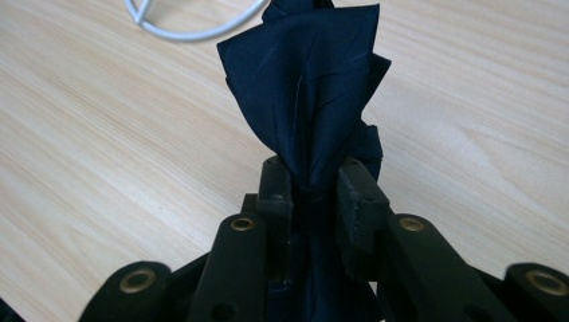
camera-nearest of the spot at <177, 77> and the dark navy cloth seen at <305, 87> - The dark navy cloth seen at <305, 87>.
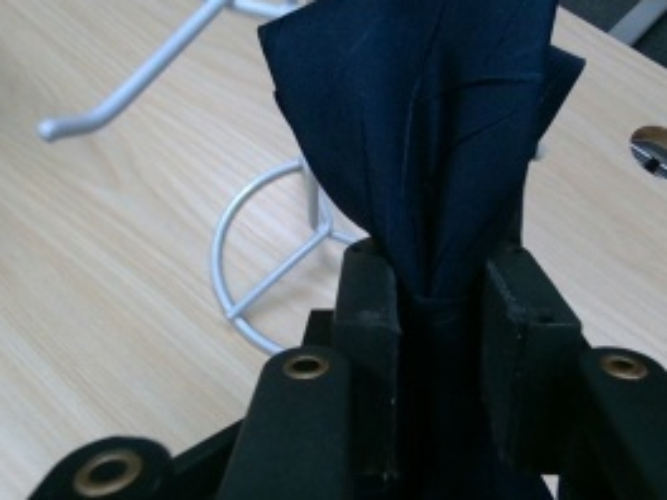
camera-nearest of the spot at <238, 375> and the dark navy cloth seen at <423, 135> - The dark navy cloth seen at <423, 135>.
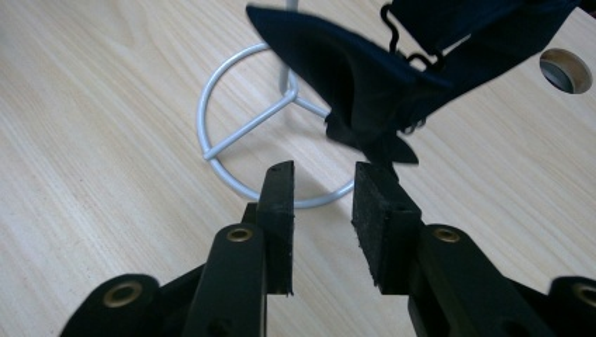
camera-nearest of the spot at <87, 212> and the spot at <498, 174> - The spot at <87, 212>.
